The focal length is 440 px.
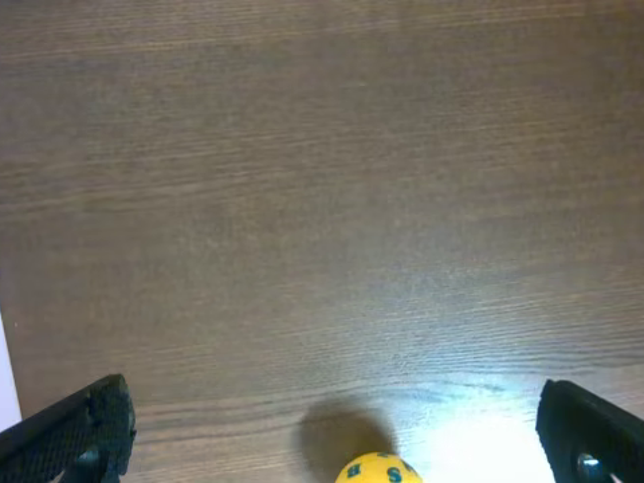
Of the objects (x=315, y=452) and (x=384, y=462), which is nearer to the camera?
(x=384, y=462)

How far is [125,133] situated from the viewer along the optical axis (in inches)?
11.63

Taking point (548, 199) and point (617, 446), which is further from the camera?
point (548, 199)

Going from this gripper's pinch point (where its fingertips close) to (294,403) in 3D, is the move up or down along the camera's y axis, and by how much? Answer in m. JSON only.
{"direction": "down", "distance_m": 0.082}

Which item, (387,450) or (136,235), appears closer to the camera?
(136,235)

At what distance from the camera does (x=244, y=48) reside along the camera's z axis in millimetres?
299

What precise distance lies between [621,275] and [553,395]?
30.8 centimetres

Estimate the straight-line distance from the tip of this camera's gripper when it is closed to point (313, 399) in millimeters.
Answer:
236

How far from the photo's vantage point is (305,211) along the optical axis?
1.011 feet

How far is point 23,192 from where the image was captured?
11.52 inches

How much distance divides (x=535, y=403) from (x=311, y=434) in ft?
0.576

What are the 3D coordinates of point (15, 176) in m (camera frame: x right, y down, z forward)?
(-0.200, -0.043, 0.291)

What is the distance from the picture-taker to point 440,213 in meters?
0.316

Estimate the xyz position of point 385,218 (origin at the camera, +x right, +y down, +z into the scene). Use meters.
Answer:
(0.046, -0.017, 0.313)

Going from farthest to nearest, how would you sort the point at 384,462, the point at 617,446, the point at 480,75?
the point at 480,75
the point at 384,462
the point at 617,446

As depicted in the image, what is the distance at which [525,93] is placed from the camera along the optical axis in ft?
1.038

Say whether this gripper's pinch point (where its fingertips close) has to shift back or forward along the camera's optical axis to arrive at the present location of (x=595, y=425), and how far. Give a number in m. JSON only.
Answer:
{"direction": "back", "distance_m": 0.021}

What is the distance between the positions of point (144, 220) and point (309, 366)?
15.3cm

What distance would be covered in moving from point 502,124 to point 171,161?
9.41 inches

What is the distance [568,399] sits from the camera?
0.272ft

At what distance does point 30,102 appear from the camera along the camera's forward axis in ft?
0.950

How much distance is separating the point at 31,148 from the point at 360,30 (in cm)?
23.5

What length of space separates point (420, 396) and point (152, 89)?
28.9 centimetres

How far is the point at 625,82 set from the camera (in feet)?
1.058

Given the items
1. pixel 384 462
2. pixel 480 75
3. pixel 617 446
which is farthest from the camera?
pixel 480 75

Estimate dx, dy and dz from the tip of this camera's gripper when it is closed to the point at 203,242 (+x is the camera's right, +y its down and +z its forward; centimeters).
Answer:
(-8.5, -3.4, 20.9)

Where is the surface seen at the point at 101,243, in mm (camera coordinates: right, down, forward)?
(-148, 1, 298)
